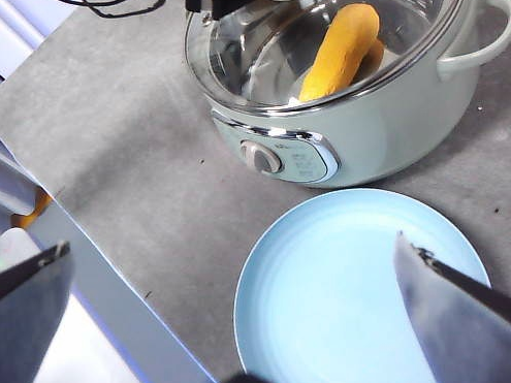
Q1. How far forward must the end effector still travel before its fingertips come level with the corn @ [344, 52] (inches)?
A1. ~12.2 in

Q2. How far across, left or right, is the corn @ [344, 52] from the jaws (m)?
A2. 0.096 m right

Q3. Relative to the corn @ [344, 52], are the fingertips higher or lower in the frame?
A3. lower

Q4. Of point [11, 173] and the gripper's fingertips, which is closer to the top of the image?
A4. point [11, 173]

